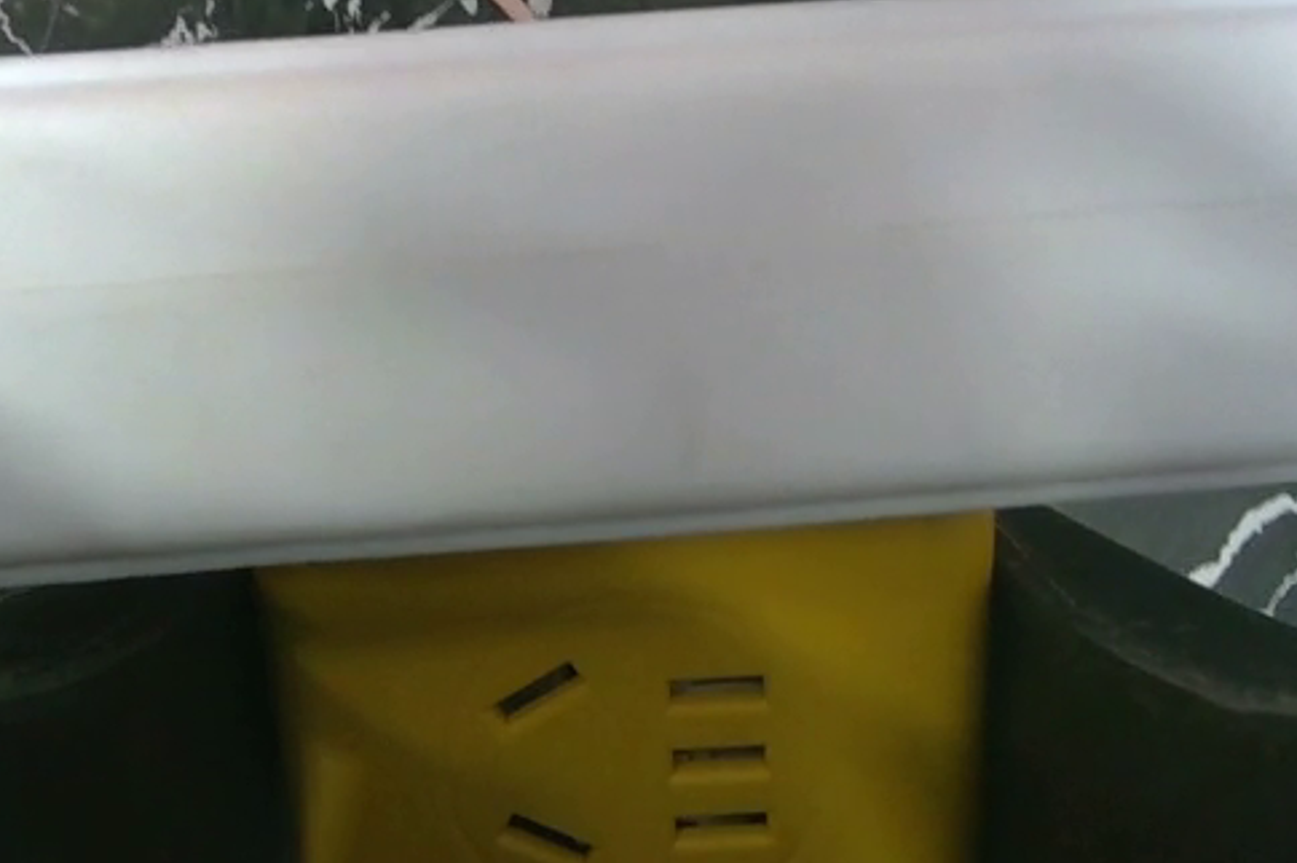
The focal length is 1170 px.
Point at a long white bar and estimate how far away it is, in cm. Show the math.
Position in the image: (103, 314)
Edges: (547, 25), (589, 538)
Size in the image = √((589 − 547)² + (538 − 25)²) = 515 px
Actual size ≈ 3.2 cm
Distance = focal length × actual size ÷ size in the image = 1170 × 3.2 ÷ 515 = 7.3 cm
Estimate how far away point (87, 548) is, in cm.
7.3
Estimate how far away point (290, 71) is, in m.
0.07
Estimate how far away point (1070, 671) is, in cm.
7.6
